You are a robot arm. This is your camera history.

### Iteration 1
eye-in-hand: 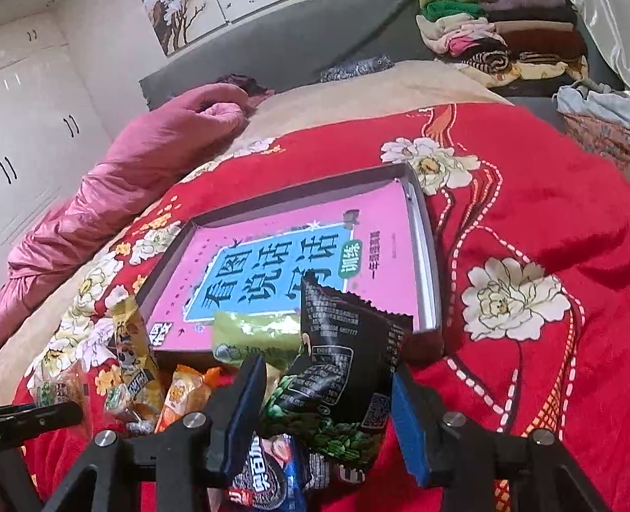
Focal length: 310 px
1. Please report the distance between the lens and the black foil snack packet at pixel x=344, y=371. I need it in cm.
roughly 9.7 cm

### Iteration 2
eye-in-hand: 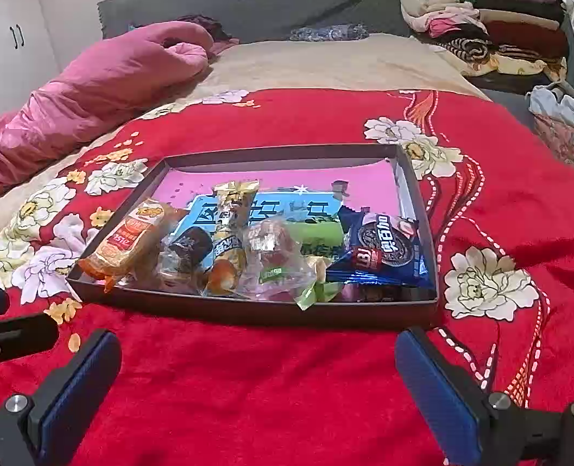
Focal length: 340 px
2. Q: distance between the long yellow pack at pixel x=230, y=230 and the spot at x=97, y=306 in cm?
roughly 13.5 cm
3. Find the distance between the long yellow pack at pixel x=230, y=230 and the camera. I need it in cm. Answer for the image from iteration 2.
roughly 26.0 cm
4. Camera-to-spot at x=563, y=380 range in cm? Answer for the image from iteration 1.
roughly 12.4 cm
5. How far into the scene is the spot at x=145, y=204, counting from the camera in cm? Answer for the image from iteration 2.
roughly 28.1 cm
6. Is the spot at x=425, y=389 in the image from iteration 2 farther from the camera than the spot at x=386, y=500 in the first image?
no
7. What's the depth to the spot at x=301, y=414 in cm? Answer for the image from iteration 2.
roughly 17.9 cm
